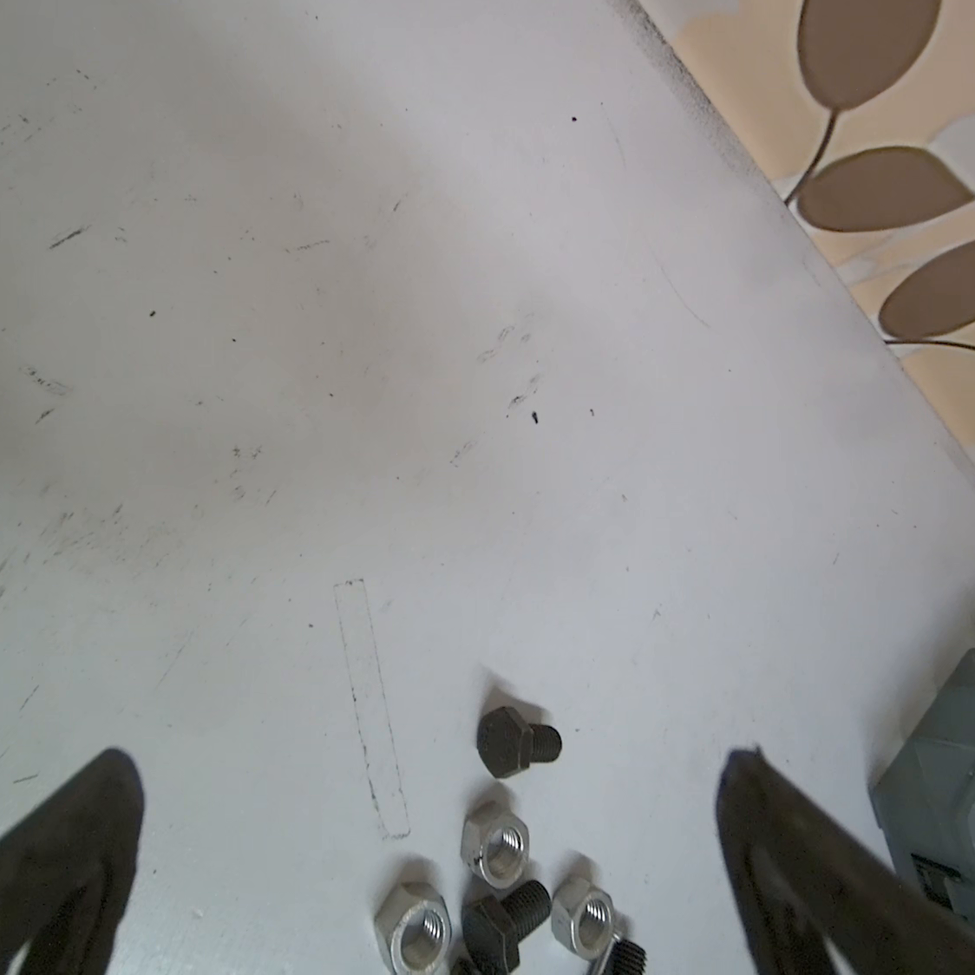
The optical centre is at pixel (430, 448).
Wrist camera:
Where would the silver nut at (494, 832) be in the camera's coordinate system (x right, y down, z forward)? Give x, y, z in cm. (2.3, 13.4, 22.0)
What would the coordinates of the black bolt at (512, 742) be in the camera's reference frame (x right, y down, z forward), in cm? (3.0, 10.4, 22.4)
